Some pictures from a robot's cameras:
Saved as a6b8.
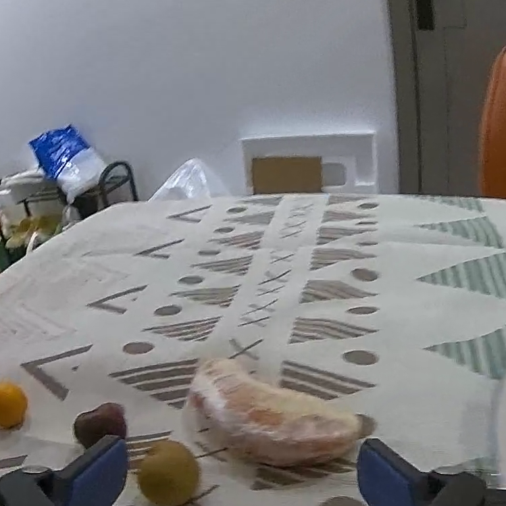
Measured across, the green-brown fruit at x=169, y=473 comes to 27 millimeters.
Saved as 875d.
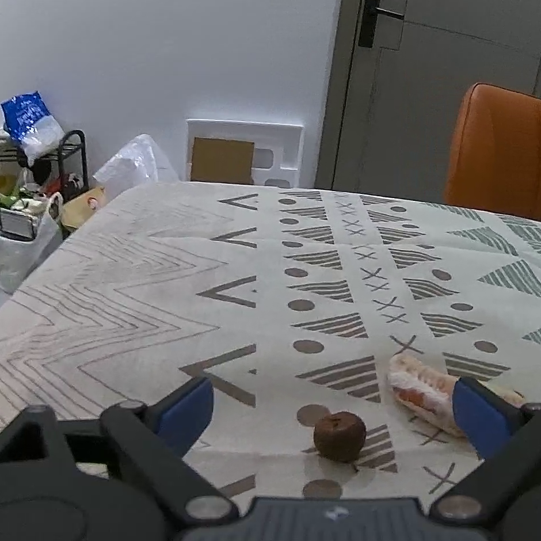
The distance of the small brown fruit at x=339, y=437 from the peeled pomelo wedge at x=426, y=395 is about 57 millimeters.
